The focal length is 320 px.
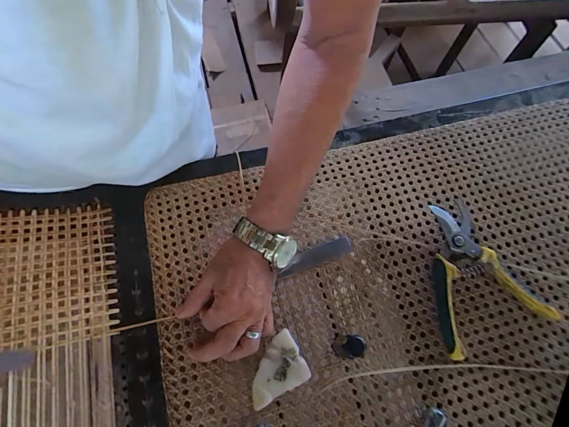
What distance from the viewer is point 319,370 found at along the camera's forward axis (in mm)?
373

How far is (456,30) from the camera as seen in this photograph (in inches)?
65.70

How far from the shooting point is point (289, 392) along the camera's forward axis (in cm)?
36.8

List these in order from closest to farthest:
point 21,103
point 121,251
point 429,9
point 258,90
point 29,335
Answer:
1. point 21,103
2. point 29,335
3. point 121,251
4. point 429,9
5. point 258,90

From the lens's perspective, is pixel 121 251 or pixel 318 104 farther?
pixel 121 251

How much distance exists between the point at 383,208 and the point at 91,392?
0.421m

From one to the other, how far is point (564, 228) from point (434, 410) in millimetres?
300

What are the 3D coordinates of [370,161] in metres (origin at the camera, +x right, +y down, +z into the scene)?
(0.125, -0.076, 0.474)

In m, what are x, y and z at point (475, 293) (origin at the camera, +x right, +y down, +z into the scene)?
(0.241, 0.100, 0.411)

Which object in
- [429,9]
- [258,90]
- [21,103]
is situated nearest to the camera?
[21,103]

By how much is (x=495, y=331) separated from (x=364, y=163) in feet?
0.875

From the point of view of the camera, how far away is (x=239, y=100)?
4.914 ft

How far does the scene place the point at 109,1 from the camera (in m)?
0.194

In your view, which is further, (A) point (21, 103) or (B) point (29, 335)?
(B) point (29, 335)

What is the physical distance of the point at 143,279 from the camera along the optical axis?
40.9cm

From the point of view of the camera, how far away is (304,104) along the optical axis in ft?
1.138

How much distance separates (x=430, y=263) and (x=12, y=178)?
1.544 ft

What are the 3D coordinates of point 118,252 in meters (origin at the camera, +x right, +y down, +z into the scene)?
(-0.220, 0.051, 0.419)

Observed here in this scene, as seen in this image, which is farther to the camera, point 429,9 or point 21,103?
point 429,9

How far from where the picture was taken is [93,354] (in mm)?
367

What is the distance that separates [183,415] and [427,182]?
429 mm

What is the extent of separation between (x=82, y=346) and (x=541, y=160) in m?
0.675

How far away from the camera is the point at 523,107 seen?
54.1 centimetres
